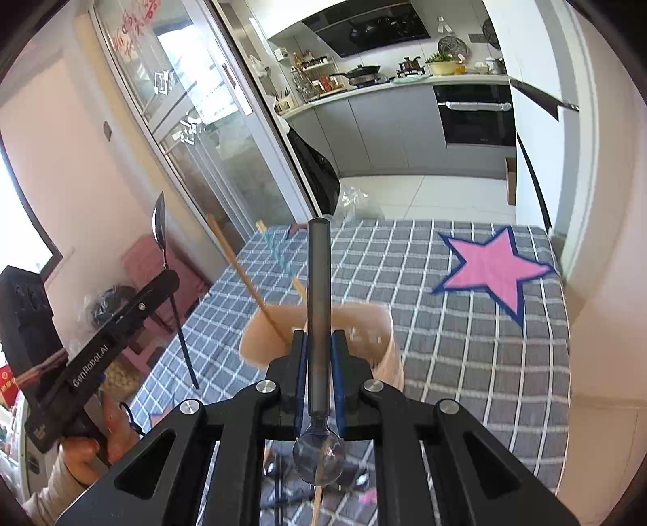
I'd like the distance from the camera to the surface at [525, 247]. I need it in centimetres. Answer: 33.1 cm
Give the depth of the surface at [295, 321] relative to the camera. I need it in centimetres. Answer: 27.7 cm
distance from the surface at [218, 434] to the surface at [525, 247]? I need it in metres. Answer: 0.501 m
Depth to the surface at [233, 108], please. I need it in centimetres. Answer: 49.0 cm
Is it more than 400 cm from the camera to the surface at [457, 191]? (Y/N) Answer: N
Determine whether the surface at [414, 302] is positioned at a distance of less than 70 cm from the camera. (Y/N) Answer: Y
